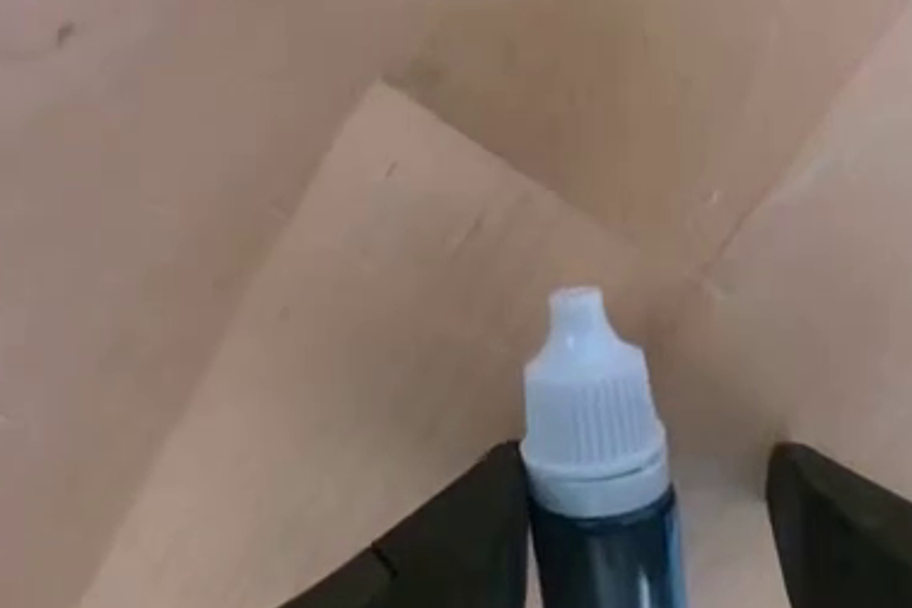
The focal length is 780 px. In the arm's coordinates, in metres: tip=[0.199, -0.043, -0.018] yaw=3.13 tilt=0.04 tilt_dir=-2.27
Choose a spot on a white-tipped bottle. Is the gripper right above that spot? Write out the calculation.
White-tipped bottle: pixel (594, 447)
Going straight down, the gripper lands at: (639, 479)
Error right in the image ≈ -0.007 m
Error up in the image ≈ 0.011 m
Image right, in the arm's axes = (cos(yaw), sin(yaw)) = (cos(3.13), sin(3.13)) = (-1.000, 0.012)
Image up, in the arm's axes = (-sin(yaw), cos(yaw)) = (-0.012, -1.000)
Move = error right · image right + error up · image up = -0.007 · (-1.000, 0.012) + 0.011 · (-0.012, -1.000) = (0.007, -0.011) m
New position = tip + move = (0.199, -0.043) + (0.007, -0.011) = (0.206, -0.054) m
Distance to move = √(0.007² + (-0.011)²) = 0.013 m
Lined up (within 0.02 m)? 0.013 < 0.02, so yes
